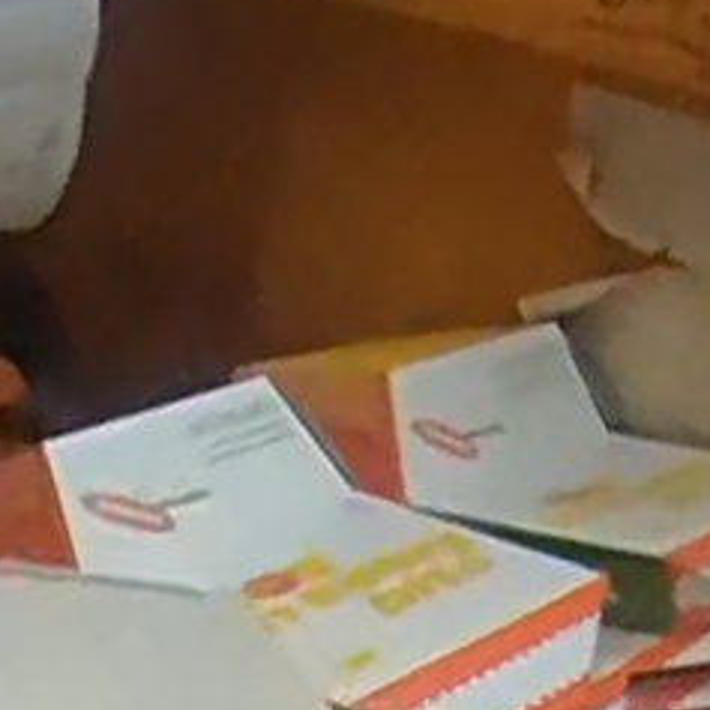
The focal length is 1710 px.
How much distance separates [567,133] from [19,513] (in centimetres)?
25.2

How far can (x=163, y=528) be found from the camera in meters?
0.536

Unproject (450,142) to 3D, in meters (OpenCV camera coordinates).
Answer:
(0.039, -0.085, 0.695)

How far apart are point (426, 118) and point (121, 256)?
23.3 centimetres

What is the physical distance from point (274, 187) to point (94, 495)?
292 mm

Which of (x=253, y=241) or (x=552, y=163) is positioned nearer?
(x=552, y=163)

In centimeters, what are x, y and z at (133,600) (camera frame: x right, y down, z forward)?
(-5.3, 5.9, 41.8)

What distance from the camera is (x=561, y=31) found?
0.608 metres

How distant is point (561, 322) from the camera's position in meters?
0.681

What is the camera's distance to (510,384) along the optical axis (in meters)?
0.648

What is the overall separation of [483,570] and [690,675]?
79 millimetres

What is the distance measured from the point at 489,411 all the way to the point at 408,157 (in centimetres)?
12.8

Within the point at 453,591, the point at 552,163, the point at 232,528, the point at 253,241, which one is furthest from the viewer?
the point at 253,241

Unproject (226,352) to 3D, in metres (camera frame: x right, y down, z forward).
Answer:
(-0.064, -0.001, 0.868)

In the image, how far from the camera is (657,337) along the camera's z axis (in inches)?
25.38

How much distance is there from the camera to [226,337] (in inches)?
33.93

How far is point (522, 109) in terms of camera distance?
2.133 ft

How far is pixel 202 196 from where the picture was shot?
82.0 cm

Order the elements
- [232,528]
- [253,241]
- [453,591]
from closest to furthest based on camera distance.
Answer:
1. [453,591]
2. [232,528]
3. [253,241]

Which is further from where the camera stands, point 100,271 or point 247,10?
point 100,271

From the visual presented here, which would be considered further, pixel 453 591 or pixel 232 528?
pixel 232 528

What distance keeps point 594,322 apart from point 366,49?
0.470 ft

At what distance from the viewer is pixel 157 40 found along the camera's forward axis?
2.567 ft
